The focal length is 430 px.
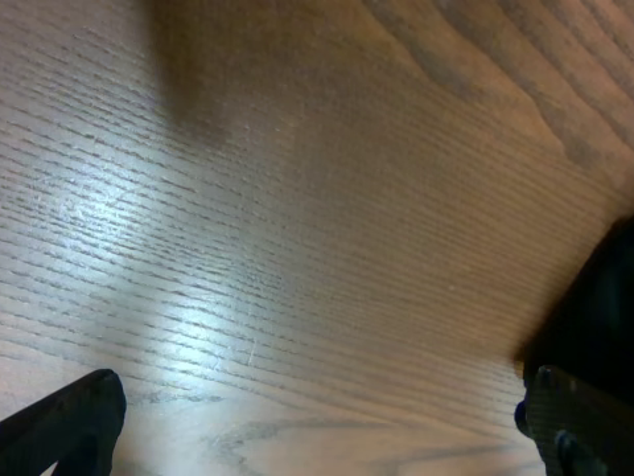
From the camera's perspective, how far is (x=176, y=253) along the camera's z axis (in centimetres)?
18.4

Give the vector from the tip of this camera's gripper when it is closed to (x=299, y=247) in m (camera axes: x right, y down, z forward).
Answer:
(-0.009, -0.029, 0.100)

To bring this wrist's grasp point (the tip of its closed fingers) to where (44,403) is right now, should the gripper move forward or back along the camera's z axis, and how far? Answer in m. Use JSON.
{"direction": "back", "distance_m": 0.020}

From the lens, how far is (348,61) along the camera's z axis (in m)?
0.163

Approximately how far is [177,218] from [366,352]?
12.2 centimetres

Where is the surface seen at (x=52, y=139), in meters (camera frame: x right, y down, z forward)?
(-0.095, -0.035, 0.155)

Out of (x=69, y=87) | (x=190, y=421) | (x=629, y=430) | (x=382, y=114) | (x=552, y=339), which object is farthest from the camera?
(x=552, y=339)

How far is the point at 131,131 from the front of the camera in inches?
6.25

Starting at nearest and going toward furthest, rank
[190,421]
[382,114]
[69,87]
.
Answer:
[69,87]
[382,114]
[190,421]

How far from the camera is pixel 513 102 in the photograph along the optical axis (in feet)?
0.607

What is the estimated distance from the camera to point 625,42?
183mm

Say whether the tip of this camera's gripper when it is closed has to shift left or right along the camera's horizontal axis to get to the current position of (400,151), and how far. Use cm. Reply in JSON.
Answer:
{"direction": "right", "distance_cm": 3.5}

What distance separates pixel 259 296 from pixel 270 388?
0.059 metres

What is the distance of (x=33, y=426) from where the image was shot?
2.71 inches

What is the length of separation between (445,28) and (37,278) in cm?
19.1

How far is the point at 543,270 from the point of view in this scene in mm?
233

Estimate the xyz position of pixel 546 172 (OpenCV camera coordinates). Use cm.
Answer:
(11.1, -3.2, 20.5)

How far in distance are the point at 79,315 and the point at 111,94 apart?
9.6 cm

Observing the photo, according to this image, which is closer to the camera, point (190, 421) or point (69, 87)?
point (69, 87)

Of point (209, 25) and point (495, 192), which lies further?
point (495, 192)

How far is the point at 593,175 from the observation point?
0.211m

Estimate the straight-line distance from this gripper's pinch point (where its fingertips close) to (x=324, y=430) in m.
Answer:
0.176

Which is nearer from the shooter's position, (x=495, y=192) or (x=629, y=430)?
(x=629, y=430)

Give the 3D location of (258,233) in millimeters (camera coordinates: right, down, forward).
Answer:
(-25, -2, 188)

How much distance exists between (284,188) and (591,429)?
0.446 feet

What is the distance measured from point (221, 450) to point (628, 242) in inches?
10.13

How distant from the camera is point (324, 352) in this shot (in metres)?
0.225
